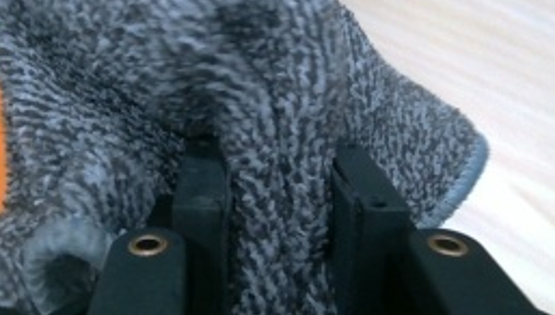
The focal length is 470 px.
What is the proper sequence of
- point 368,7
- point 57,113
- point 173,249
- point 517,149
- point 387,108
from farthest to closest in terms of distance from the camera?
point 368,7 > point 517,149 > point 387,108 > point 57,113 > point 173,249

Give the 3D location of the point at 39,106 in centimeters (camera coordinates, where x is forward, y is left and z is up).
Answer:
(8.9, 4.8, 1.0)

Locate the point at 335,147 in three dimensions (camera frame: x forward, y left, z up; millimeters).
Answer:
(94, -11, 2)

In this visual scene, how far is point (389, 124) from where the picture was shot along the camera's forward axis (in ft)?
0.38

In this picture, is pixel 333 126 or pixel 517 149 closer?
pixel 333 126

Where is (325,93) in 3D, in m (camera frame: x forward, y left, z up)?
(0.089, -0.009, 0.012)

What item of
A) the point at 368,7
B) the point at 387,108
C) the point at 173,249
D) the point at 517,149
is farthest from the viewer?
the point at 368,7

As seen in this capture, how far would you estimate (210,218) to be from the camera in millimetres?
73

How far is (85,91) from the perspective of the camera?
9.1 cm

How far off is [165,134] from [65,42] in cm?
2.7

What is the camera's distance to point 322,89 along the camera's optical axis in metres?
0.09

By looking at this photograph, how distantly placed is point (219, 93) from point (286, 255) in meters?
0.03

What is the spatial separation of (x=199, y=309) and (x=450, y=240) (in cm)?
4.1

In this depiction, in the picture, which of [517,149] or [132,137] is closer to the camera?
[132,137]

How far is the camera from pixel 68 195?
0.277 feet

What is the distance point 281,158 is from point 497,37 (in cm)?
22.7

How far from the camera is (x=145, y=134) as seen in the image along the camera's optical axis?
0.310ft

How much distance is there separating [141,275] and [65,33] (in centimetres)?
5.1

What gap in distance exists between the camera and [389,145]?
0.11 m

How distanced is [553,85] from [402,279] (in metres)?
0.23

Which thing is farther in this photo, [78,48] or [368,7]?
[368,7]

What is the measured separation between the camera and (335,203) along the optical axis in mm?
87

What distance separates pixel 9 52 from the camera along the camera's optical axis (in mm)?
89
